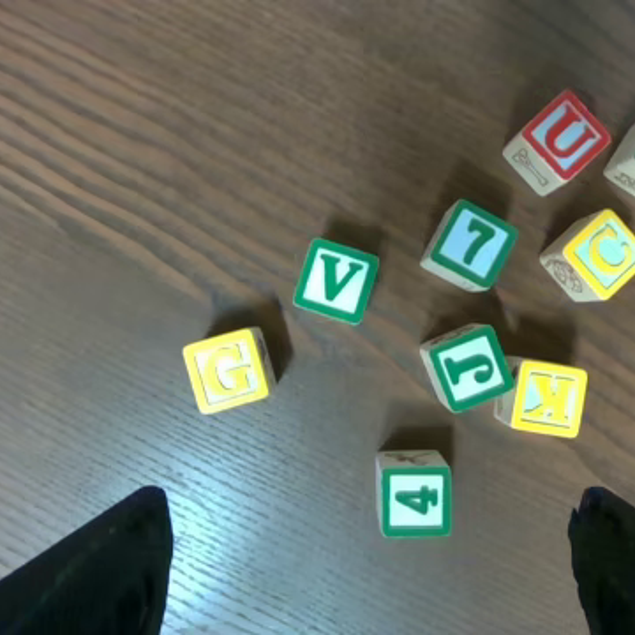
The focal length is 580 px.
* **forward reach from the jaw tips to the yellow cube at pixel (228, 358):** 138 millimeters
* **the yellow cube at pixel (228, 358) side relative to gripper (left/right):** left
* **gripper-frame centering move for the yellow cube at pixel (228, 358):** left: 58 millimeters and down: 49 millimeters
